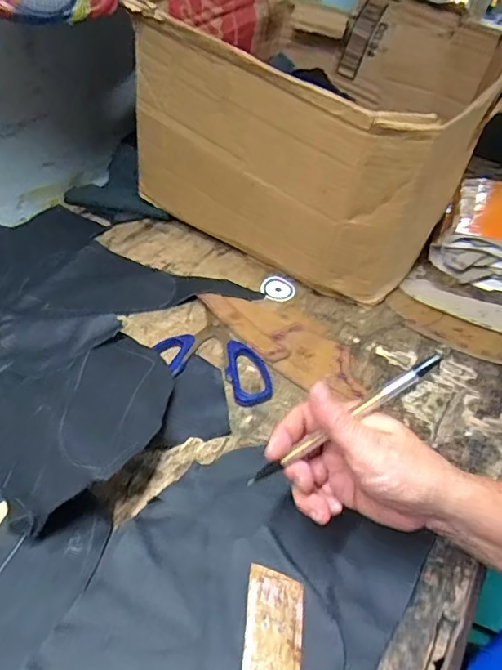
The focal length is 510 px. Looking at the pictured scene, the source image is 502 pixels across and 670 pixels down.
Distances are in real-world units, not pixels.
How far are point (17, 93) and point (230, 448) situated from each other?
482mm

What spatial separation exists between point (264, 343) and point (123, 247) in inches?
9.45

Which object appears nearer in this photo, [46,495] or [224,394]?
[46,495]

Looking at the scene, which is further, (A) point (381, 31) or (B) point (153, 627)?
(A) point (381, 31)

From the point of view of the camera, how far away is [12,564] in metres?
0.354

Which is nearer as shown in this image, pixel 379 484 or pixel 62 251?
pixel 379 484

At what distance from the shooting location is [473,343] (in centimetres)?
55.0

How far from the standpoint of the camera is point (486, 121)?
0.547 m

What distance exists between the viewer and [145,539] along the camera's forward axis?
14.47 inches

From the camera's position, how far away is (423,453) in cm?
30.4

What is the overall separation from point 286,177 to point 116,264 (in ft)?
0.763

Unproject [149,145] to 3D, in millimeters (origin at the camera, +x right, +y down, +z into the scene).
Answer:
(-120, -226, 613)

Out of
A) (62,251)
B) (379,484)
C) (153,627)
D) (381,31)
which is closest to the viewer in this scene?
(379,484)

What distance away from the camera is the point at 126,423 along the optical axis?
0.392 m

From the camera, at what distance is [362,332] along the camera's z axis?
55.7 centimetres

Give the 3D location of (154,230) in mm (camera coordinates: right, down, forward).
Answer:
(-125, -136, 671)

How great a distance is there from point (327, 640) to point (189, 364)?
10.30 inches

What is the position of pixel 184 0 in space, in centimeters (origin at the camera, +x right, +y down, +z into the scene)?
(-7.6, -38.6, 59.1)

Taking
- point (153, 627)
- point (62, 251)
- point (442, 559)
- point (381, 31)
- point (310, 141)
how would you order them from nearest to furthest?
1. point (153, 627)
2. point (442, 559)
3. point (310, 141)
4. point (62, 251)
5. point (381, 31)

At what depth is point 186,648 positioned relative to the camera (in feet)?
1.059

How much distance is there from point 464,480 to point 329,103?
1.030 ft

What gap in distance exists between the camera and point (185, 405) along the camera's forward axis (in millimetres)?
470
